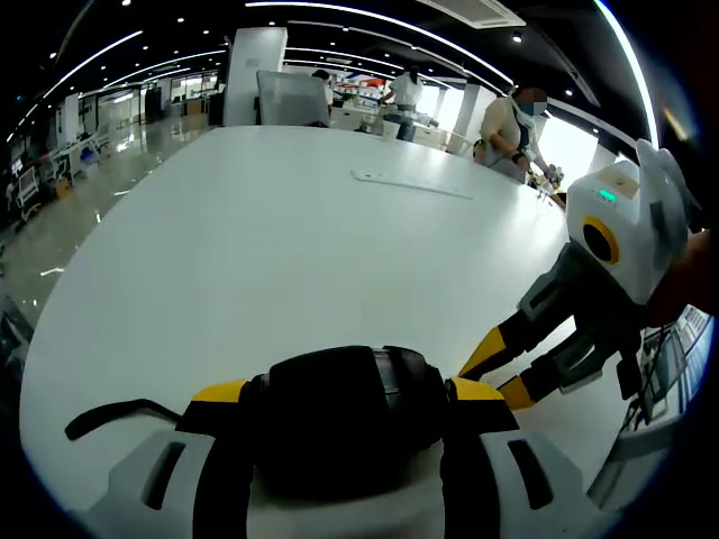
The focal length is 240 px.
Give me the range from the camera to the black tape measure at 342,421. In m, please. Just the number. 0.06
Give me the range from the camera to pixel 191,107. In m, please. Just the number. 2.75
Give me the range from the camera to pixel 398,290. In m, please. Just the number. 0.24
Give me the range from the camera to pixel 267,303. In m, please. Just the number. 0.19
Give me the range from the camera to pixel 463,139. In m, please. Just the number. 4.20
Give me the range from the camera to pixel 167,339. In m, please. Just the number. 0.14
